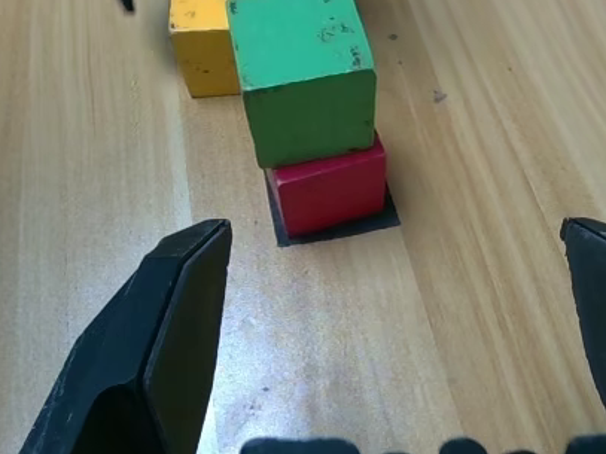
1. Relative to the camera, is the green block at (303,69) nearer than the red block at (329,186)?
yes
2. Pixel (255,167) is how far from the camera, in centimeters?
24.5 centimeters
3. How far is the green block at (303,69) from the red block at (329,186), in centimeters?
5.0 centimeters
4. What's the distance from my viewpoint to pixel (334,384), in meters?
0.200 meters
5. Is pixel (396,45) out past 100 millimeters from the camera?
yes
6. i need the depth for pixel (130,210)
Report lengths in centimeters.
23.7 centimeters
